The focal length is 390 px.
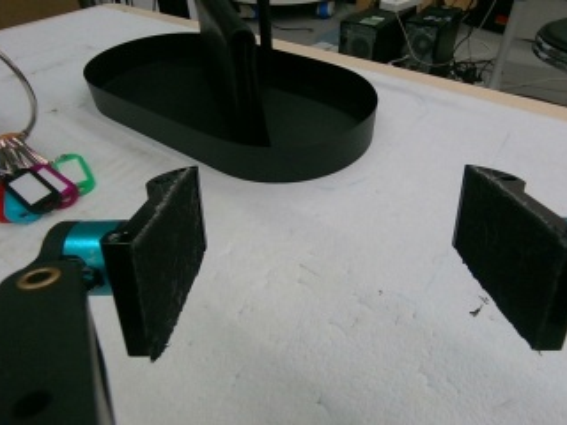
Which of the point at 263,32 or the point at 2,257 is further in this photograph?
the point at 263,32

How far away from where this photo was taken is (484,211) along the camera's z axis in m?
0.098

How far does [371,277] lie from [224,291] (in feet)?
0.262

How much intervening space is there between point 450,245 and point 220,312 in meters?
0.138

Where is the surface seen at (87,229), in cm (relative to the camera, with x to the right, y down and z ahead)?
(-4.3, 0.4, 8.7)

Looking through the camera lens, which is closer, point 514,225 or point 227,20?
point 514,225

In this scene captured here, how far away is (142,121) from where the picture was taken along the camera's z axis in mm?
318

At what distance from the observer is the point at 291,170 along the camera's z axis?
0.268 m

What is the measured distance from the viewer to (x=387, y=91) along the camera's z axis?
382 millimetres

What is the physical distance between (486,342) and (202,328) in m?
0.136

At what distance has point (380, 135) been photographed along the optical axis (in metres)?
0.319

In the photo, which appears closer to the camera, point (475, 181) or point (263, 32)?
point (475, 181)

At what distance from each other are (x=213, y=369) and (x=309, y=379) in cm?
4.3

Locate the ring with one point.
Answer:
(0, 61)

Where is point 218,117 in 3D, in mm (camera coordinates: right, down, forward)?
(-58, -86, 351)

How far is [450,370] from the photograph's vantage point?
0.168 m

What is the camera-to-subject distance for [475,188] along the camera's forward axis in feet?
0.338

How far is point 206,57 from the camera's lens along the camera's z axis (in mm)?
381
